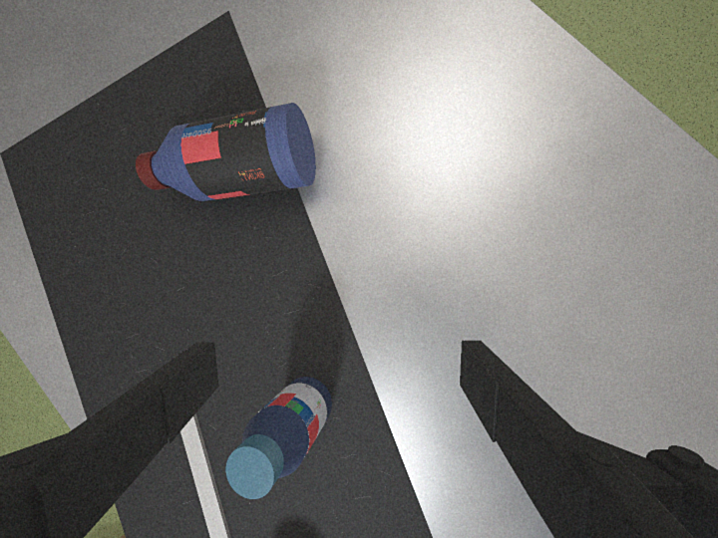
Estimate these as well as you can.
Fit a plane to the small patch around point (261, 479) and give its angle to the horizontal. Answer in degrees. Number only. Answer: 0
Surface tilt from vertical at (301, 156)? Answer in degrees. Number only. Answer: 0
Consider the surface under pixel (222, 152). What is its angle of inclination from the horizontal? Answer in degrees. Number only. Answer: 15
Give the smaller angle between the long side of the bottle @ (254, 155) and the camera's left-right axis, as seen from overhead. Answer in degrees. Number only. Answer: 5
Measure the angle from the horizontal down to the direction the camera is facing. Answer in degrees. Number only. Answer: 79
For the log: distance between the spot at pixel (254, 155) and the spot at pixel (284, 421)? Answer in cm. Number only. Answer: 18
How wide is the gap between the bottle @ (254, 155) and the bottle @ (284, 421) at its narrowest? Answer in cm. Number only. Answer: 16
